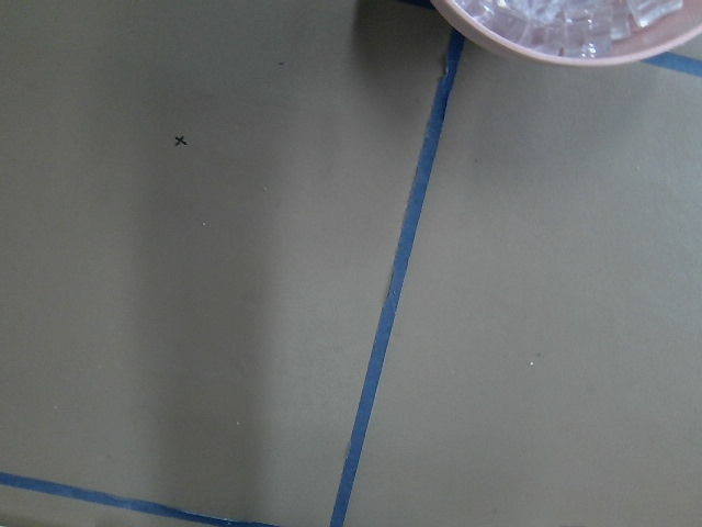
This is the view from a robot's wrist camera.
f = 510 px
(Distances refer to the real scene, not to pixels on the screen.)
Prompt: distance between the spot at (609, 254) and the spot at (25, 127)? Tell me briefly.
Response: Close to 41.3 centimeters.

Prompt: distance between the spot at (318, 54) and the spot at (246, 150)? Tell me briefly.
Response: Close to 8.0 centimeters.

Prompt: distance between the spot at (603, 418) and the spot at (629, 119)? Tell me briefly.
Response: Close to 22.0 centimeters.

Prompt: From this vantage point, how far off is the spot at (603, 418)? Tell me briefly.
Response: I'd say 38.4 centimeters.

